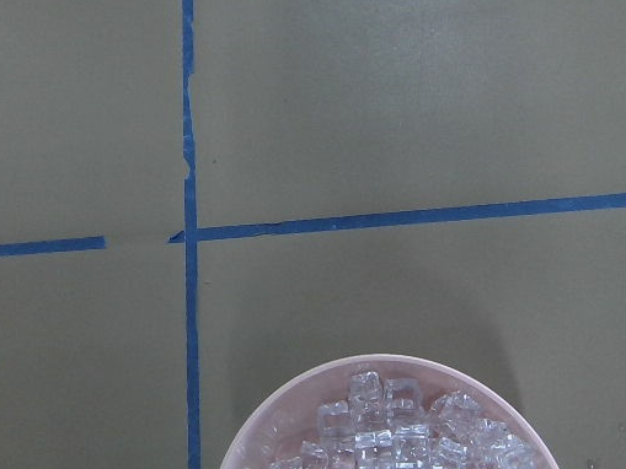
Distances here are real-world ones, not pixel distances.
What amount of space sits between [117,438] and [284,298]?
168 millimetres

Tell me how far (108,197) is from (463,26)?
314 mm

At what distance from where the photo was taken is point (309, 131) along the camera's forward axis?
0.445m

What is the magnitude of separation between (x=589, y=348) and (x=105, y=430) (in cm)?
36.6

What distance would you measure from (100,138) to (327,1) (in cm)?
21.9

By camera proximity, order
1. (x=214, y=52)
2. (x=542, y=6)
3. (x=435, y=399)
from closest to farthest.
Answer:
(x=435, y=399)
(x=542, y=6)
(x=214, y=52)

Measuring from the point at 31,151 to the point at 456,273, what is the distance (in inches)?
14.37

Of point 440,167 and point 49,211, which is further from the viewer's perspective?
point 49,211

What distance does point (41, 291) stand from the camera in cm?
47.6

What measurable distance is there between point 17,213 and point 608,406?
1.574ft

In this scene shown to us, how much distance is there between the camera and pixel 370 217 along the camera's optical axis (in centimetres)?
43.0

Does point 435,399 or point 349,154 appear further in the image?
point 349,154

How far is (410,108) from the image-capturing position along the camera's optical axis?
43.2 cm

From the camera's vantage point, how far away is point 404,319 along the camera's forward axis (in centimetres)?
41.8

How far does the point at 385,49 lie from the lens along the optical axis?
440mm

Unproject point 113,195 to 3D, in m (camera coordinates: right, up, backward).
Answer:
(-0.162, 0.032, -0.472)

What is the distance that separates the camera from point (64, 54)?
1.618 ft

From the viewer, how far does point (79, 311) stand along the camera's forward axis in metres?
0.468

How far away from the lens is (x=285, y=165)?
1.465 ft

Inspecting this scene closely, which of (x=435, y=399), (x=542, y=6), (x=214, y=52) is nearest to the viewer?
(x=435, y=399)

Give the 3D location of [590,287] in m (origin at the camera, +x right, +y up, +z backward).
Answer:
(0.197, -0.038, -0.395)

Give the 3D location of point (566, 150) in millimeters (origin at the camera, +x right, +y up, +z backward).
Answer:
(186, 62, -407)
